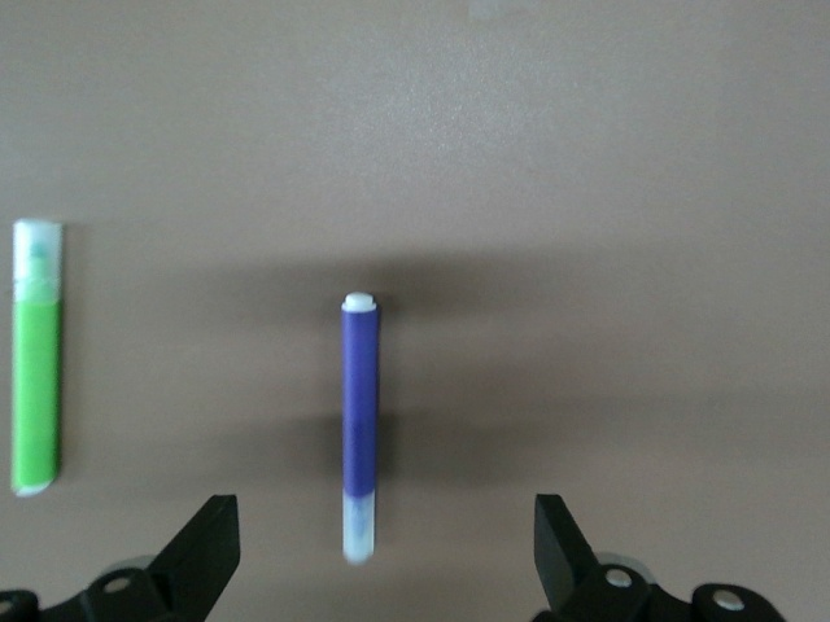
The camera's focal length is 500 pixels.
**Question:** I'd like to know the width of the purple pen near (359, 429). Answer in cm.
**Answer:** 1.6

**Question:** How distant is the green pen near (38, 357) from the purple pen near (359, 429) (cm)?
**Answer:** 15.1

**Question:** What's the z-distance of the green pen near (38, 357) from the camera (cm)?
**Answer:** 22.7

